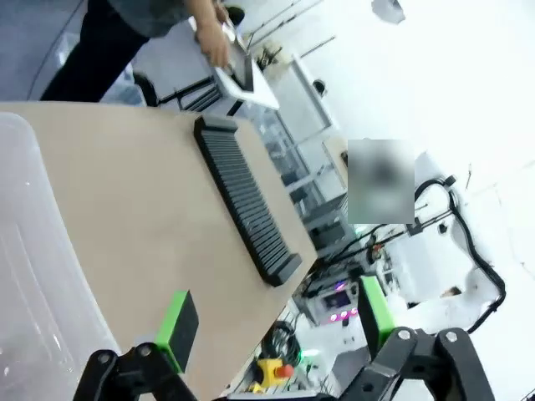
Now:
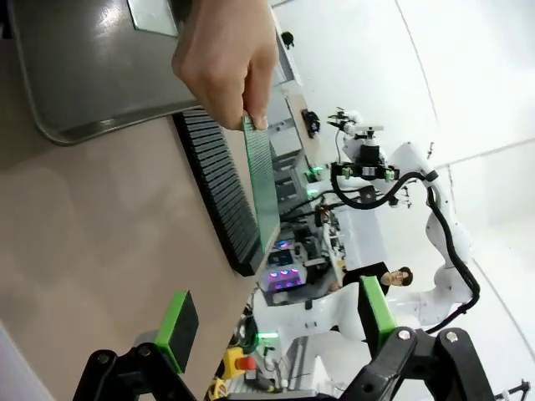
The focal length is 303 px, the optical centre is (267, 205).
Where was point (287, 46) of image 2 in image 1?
[321, 94]
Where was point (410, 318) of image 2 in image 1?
[441, 323]
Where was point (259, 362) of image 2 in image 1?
[301, 378]
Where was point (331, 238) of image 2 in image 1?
[385, 274]
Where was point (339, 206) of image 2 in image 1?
[389, 241]
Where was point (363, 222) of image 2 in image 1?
[414, 254]
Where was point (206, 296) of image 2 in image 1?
[236, 298]
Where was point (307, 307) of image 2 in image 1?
[344, 324]
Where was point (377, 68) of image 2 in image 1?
[409, 101]
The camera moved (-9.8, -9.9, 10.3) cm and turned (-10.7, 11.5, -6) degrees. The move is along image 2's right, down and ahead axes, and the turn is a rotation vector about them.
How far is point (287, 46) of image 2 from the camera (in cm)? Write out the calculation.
Match in image 1: (321, 94)
Lens distortion: too large to triangulate
Depth ≈ 315.6 cm
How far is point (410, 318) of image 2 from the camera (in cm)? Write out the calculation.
Match in image 1: (441, 323)
Lens distortion: too large to triangulate
Depth ≈ 79.3 cm
